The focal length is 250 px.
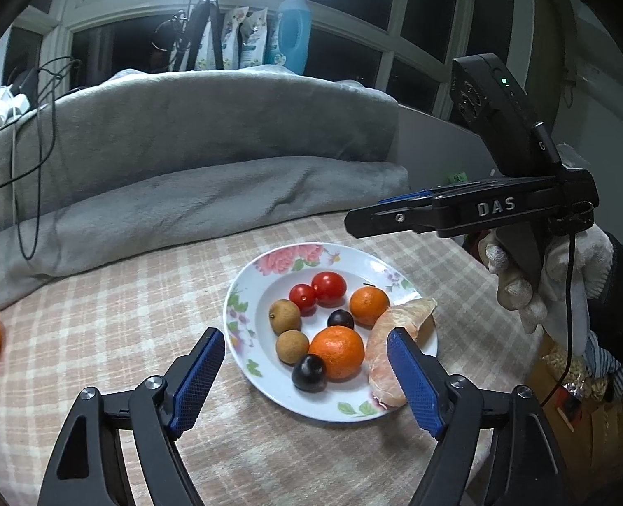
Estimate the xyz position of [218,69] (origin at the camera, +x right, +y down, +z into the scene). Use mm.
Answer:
(-240, -487, 504)

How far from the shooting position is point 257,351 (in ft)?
0.548

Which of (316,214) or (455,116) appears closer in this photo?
(316,214)

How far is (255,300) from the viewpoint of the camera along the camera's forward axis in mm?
205

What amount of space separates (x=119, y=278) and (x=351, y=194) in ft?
1.101

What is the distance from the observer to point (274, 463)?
121mm

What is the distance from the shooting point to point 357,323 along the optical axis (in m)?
0.218

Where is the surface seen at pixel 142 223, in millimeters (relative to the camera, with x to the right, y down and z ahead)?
(-182, -34, 230)

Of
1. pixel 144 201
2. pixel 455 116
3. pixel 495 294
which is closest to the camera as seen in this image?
pixel 144 201

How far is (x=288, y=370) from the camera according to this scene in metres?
0.169

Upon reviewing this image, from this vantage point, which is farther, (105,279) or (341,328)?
(105,279)

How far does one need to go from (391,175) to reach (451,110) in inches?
67.48

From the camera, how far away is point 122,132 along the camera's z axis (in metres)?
0.199

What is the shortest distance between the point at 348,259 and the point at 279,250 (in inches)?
2.80

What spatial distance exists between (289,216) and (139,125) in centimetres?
23.0

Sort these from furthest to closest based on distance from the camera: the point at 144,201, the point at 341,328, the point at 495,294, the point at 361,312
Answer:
1. the point at 495,294
2. the point at 144,201
3. the point at 361,312
4. the point at 341,328

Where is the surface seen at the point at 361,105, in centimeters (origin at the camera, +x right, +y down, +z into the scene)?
(8.1, -23.9, 35.3)

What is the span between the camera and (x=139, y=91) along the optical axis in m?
0.185

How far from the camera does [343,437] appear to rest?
0.142 meters

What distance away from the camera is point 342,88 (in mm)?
323

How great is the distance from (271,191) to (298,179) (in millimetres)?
43
